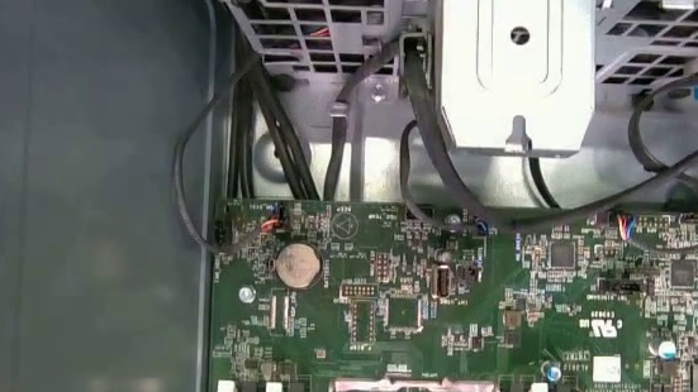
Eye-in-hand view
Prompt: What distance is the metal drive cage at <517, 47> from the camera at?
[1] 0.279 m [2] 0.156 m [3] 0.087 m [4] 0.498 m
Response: [2] 0.156 m

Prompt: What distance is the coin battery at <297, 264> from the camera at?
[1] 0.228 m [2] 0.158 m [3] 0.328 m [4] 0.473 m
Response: [1] 0.228 m

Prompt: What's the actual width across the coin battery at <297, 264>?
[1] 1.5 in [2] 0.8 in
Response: [2] 0.8 in

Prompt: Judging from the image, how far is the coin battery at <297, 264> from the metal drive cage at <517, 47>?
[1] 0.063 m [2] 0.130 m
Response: [2] 0.130 m

